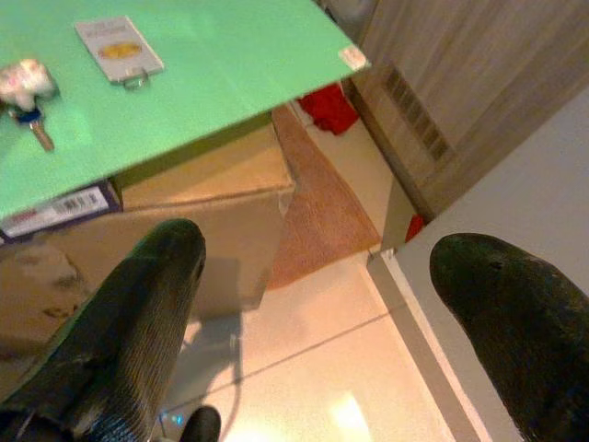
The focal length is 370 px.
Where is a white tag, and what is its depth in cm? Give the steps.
Pixel: (351, 54)
Edges: (344, 48), (363, 67)
Span in the image = √((363 - 344)² + (67 - 48)²) = 27 px
Physical span ≈ 2.7 cm
Distance = focal length × physical span / span in the image = 370 × 2.7 / 27 = 37.0 cm
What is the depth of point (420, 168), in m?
0.856
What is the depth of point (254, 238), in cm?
43.0
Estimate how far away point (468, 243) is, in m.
0.089
